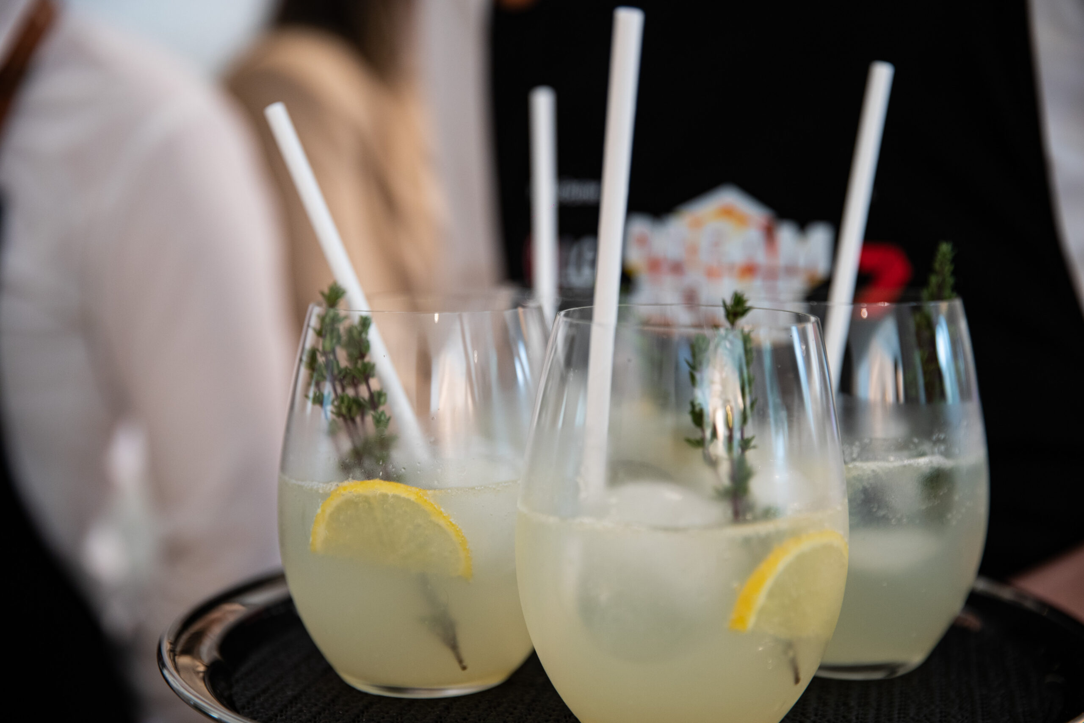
> What's the camera depth reading for the lemon slice at (391, 530)?
The lemon slice at (391, 530) sits about 44.8 cm away.
> i need the depth for the thyme sprig at (363, 424)
The depth is 45.4 cm.
> The clear drinking glass at (412, 494) is less than 27 cm from camera, true? True or false?
False.
> From where this photo was taken, how far away is the white paper straw at (610, 242)?
I'd estimate 42.5 cm.
